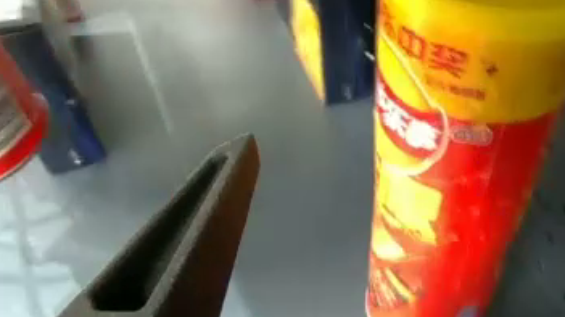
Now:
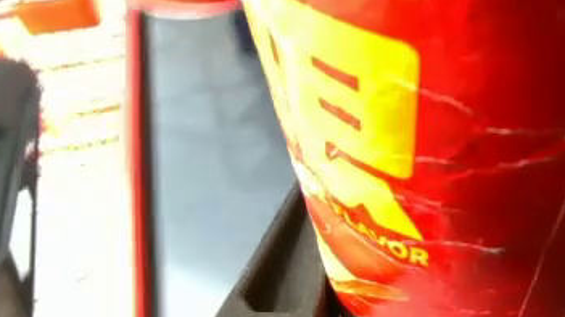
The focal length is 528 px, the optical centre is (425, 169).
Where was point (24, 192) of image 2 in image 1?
out of view
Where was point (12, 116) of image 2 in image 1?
out of view
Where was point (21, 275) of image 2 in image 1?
out of view
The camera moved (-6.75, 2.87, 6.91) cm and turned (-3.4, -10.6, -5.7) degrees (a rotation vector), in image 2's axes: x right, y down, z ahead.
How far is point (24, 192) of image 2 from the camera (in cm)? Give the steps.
In image 1: out of view, so can't triangulate
Depth by eye ≈ 38.9 cm
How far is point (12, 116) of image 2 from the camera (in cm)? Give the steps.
In image 1: out of view, so can't triangulate
Depth by eye ≈ 41.0 cm
